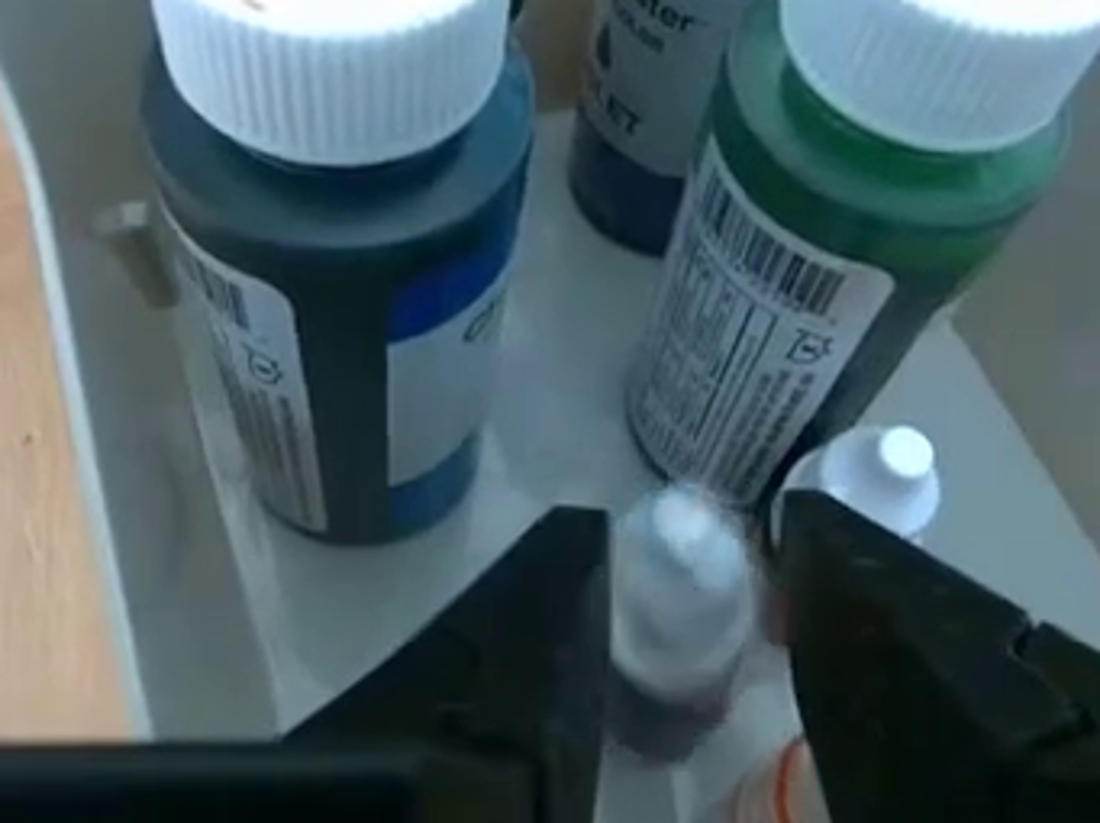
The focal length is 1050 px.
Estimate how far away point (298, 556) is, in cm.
14.9
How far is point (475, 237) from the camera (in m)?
0.095
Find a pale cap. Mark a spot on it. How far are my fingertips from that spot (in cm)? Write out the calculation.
Where the fingertips would meet: pixel (696, 527), depth: about 10.9 cm
Pale cap: pixel (682, 621), depth: about 11.2 cm
Ahead = object depth - fingertip depth = 11.2 - 10.9 = 0.3 cm
Right of the fingertips: about -0.1 cm
Down from the fingertips: about 1.1 cm
Total distance = sqrt(ahead^2 + right^2 + down^2) = sqrt(0.3^2 + (-0.1)^2 + 1.1^2) = 1.1 cm
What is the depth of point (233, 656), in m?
0.133
